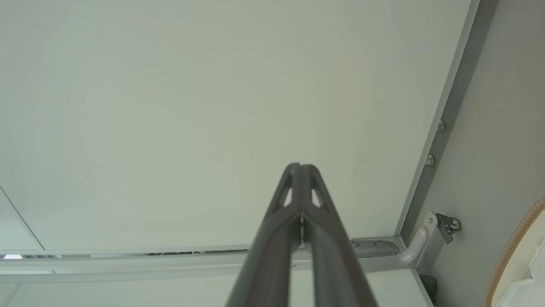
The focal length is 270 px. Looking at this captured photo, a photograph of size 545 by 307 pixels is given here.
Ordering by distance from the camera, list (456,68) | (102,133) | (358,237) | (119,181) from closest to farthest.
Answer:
(456,68) → (102,133) → (119,181) → (358,237)

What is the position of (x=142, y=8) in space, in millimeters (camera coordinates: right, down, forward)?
(-247, -278, 524)

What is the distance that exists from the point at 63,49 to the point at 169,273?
604 millimetres

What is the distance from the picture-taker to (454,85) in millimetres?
673

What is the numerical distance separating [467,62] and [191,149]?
0.711 meters

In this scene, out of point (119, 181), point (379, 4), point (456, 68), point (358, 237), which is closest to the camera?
point (379, 4)

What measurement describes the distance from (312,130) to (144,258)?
23.98 inches

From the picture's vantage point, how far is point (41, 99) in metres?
0.605

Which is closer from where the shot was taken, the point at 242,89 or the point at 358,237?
the point at 242,89

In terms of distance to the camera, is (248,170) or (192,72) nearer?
(192,72)

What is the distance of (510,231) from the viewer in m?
0.524

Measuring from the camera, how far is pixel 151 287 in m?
0.747

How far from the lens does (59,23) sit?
0.528 metres

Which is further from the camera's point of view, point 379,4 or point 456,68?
point 456,68

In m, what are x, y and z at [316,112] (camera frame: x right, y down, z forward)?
(0.107, -0.100, 0.650)

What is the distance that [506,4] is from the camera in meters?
0.507

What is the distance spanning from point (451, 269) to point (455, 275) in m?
0.019

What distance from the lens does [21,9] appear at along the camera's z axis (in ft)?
1.675

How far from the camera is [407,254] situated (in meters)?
0.760

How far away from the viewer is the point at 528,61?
0.469 metres

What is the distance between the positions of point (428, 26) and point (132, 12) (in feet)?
1.955

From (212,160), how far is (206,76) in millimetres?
220

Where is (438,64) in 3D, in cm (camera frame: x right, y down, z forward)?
(37.7, -20.2, 58.2)
